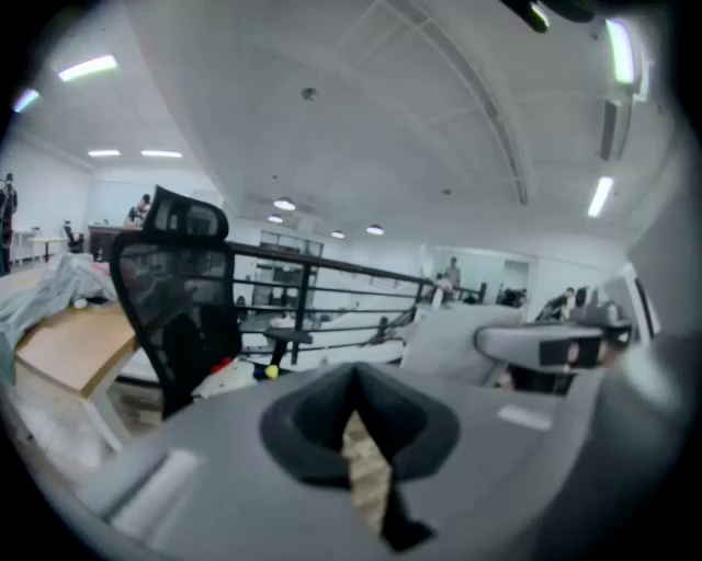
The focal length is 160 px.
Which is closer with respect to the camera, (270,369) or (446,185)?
(270,369)

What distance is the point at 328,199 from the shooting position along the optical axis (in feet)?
15.629

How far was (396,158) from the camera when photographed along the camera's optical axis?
112.99 inches

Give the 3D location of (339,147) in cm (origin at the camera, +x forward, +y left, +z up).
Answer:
(278.8, 27.8, 272.6)

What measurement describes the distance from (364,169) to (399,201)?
1380 millimetres

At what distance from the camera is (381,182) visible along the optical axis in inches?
144.47

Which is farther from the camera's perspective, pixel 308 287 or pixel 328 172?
pixel 328 172

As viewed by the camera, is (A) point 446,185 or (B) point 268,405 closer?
(B) point 268,405

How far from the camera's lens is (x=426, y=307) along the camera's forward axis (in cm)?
162.5

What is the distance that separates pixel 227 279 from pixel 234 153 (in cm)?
318.6

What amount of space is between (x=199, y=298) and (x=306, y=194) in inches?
196.83

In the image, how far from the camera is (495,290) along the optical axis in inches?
160.59

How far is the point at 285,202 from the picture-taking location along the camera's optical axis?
366.9 cm

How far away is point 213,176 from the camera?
217.2 cm

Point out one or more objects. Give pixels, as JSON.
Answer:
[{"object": "chair", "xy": [182, 295]}]

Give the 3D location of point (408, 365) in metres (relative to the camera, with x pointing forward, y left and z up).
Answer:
(0.144, -0.053, -0.080)

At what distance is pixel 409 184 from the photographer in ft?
11.582

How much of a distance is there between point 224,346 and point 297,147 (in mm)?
3823
